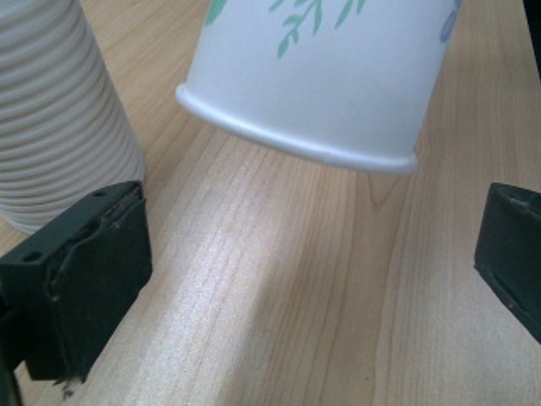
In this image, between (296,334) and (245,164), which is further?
(245,164)

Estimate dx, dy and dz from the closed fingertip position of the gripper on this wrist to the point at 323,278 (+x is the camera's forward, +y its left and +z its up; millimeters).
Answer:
(53, -8, -27)

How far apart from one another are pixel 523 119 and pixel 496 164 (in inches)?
2.05

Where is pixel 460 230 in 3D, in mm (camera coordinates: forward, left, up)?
(179, -96, -14)

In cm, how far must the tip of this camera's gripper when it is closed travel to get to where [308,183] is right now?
8.8

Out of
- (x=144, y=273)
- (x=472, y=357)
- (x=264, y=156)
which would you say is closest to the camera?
(x=144, y=273)

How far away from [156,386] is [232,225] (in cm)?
7.6

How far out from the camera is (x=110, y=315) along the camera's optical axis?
0.08 m

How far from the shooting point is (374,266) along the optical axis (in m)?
0.17

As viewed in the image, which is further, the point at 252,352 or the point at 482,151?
the point at 482,151

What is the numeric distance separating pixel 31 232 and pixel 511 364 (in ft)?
0.72

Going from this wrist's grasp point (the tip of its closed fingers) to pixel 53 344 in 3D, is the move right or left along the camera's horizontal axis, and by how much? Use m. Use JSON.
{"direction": "left", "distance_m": 0.051}

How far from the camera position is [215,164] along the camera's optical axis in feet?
0.68

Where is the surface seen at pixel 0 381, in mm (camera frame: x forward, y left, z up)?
(46, 33, -22)

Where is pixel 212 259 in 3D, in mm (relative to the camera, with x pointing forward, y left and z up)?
(172, 27, -26)

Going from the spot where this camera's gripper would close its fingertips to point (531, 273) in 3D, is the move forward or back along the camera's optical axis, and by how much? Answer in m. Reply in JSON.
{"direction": "back", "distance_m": 0.046}

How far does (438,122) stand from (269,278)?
15.0 cm

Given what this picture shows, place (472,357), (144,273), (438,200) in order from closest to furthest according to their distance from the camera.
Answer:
(144,273)
(472,357)
(438,200)

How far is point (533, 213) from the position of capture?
0.221ft

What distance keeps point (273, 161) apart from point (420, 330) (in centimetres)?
11.5

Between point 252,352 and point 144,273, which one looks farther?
point 252,352

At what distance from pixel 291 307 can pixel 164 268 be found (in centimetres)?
6.0

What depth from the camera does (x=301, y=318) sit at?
155mm

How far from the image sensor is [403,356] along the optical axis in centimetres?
14.4

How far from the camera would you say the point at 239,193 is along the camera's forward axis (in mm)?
195

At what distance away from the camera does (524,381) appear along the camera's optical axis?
138 mm

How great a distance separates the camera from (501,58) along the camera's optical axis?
272 millimetres
